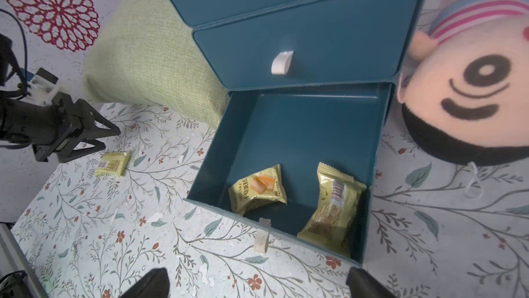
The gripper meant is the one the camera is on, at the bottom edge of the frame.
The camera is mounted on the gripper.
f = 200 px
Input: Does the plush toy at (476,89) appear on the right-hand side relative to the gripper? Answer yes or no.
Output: Yes.
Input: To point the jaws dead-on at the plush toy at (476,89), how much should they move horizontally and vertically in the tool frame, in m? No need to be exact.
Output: Right: 0.16 m, up: 0.07 m.
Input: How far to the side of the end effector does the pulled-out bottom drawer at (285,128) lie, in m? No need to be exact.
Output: Right: 0.04 m.
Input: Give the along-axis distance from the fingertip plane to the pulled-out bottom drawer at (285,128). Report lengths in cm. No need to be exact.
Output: 22 cm.
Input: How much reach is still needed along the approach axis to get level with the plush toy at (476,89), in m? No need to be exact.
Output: 0.09 m.
